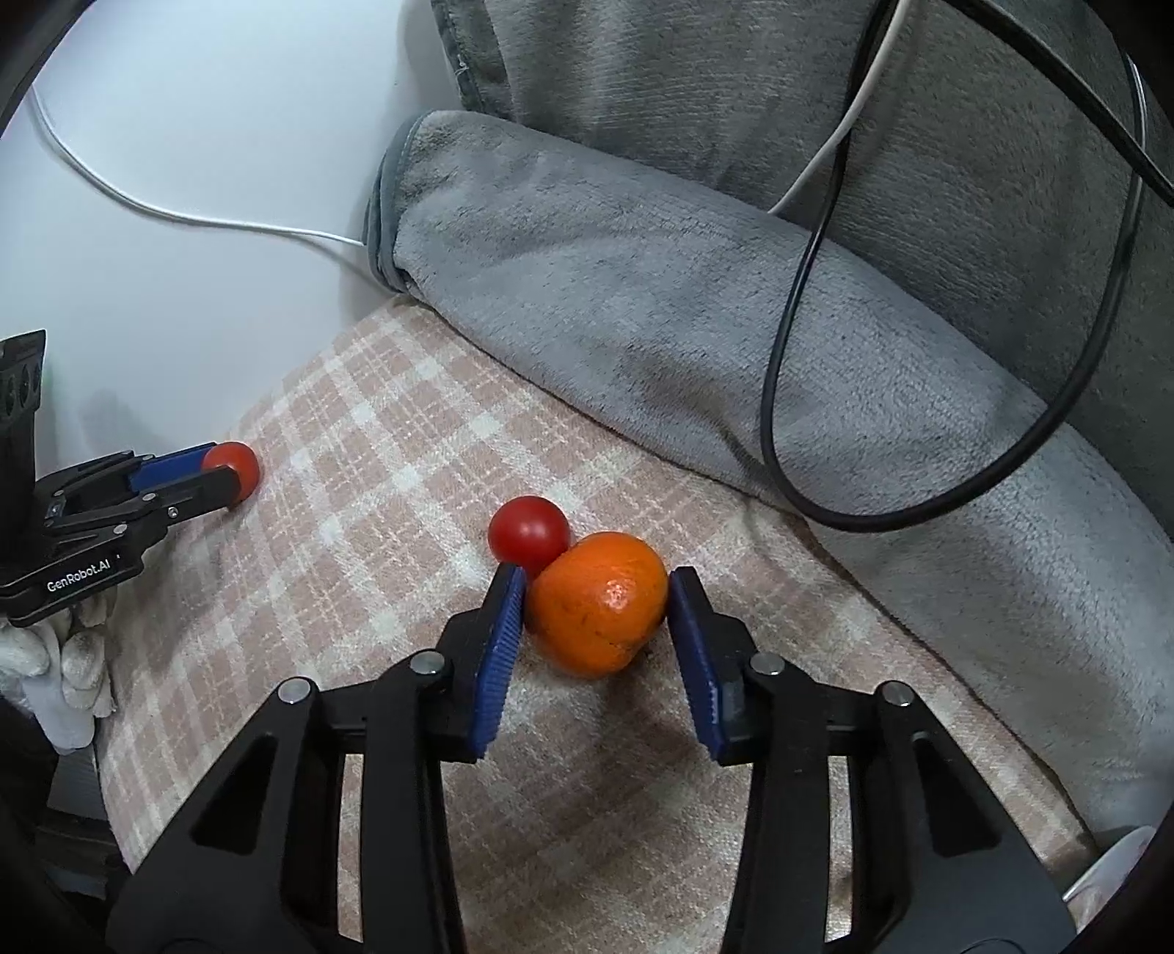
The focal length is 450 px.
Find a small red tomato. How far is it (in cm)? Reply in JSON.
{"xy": [527, 531], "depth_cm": 12.9}
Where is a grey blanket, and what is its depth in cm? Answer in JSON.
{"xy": [633, 289], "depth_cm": 14.3}
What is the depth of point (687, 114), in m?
0.121
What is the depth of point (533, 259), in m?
0.171
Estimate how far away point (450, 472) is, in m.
0.167
